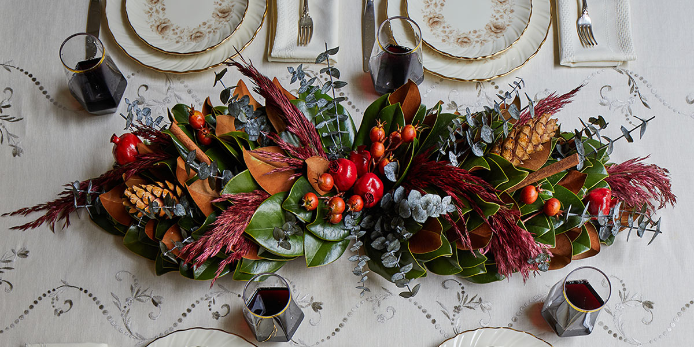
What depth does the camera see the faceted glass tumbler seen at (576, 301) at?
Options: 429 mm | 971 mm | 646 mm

971 mm

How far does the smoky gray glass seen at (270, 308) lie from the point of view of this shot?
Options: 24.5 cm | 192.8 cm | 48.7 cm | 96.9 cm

96.9 cm

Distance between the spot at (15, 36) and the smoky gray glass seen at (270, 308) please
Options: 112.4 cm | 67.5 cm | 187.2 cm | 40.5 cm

67.5 cm

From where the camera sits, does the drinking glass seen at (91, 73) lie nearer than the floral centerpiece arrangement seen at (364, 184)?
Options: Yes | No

No

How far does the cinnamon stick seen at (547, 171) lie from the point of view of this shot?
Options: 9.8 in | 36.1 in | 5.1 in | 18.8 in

36.1 in

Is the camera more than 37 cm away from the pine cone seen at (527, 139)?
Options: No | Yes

Yes

